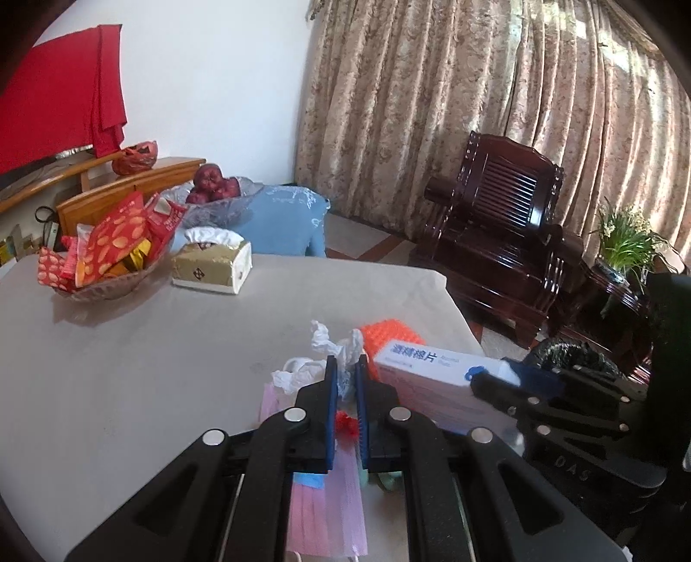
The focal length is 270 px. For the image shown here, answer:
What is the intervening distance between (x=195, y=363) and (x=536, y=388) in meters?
0.33

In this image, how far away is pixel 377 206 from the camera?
206.2 cm

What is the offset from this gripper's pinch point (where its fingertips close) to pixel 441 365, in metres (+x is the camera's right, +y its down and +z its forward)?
(0.072, 0.019, 0.056)

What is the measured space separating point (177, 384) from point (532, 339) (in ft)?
4.64

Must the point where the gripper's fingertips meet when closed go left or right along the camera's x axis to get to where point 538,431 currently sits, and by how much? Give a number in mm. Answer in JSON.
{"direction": "right", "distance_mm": 87}

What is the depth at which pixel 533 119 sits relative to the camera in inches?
44.89

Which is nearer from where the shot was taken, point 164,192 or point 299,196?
point 164,192

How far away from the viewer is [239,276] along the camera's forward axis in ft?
1.26

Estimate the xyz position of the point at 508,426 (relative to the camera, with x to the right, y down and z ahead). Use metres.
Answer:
(0.110, 0.089, 0.138)

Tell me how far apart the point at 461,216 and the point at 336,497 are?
1733 millimetres

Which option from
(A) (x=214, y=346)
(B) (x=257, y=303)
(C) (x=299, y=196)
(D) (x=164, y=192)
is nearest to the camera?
(A) (x=214, y=346)

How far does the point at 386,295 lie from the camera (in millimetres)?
437

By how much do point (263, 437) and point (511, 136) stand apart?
200.3 cm

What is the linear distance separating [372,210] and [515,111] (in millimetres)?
1410

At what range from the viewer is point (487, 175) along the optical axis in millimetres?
1423

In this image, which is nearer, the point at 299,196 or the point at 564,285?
the point at 299,196

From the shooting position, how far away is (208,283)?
1.190ft

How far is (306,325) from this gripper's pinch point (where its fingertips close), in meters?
0.23

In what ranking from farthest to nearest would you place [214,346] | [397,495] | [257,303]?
[257,303]
[214,346]
[397,495]

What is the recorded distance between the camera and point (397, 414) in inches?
3.01

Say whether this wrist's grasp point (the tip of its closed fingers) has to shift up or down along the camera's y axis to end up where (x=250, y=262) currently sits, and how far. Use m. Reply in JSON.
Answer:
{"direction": "up", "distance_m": 0.088}

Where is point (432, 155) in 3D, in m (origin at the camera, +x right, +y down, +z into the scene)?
(0.640, -1.016, 1.684)

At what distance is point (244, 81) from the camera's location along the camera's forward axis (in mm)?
1389

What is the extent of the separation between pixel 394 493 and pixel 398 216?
6.737 feet

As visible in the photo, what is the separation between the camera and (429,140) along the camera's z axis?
1.61 meters

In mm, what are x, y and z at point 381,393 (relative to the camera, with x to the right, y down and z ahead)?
(13, 36, 92)

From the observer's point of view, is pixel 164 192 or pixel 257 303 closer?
pixel 257 303
